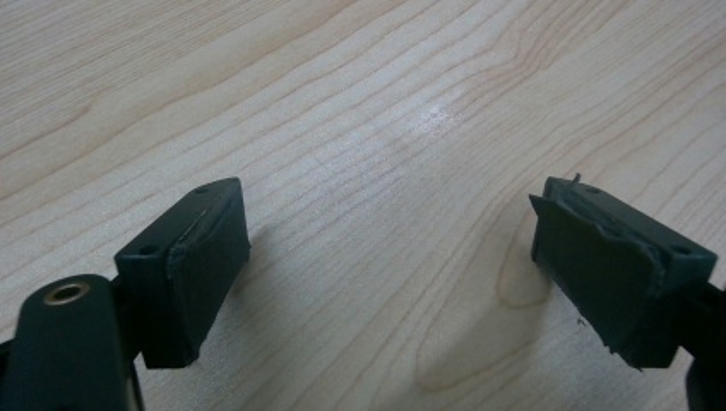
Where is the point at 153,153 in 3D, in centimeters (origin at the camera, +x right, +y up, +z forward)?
(-6.4, 1.6, 11.4)

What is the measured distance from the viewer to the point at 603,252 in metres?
0.069

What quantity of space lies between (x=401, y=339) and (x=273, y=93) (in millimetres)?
87

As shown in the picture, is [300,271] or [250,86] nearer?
[300,271]

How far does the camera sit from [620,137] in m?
0.117

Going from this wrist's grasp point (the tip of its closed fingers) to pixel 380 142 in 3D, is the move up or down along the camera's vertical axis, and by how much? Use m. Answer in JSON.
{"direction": "up", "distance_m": 0.026}

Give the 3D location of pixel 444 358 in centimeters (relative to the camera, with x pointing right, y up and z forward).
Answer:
(2.0, -3.8, 9.0)

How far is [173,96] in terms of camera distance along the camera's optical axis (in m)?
0.124

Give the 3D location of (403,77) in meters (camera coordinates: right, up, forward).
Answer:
(0.014, 0.044, 0.127)

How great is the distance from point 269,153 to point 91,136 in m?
0.058

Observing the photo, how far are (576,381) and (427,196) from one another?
0.059 metres

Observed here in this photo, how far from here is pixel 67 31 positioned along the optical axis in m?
0.137

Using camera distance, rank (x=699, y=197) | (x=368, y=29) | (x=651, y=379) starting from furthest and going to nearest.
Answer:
(x=368, y=29) → (x=699, y=197) → (x=651, y=379)

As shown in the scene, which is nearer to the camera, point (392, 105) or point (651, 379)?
point (651, 379)

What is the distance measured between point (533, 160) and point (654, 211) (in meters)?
0.037

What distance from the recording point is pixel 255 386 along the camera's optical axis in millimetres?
88

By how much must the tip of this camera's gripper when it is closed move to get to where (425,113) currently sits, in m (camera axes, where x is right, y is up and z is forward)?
(0.010, 0.036, 0.008)

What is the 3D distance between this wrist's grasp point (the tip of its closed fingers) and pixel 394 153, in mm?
23

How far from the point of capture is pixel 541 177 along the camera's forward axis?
4.37 inches

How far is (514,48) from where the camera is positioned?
0.133m

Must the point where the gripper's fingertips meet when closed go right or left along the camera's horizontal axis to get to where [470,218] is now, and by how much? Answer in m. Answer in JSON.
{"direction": "right", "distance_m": 0.020}

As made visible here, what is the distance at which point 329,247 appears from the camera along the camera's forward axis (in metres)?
0.102

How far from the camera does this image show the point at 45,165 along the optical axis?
0.112 metres

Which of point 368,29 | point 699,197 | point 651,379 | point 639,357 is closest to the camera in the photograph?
point 639,357

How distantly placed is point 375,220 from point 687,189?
0.094m

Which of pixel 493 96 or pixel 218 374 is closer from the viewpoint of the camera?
pixel 218 374

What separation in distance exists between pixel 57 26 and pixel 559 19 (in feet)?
0.620
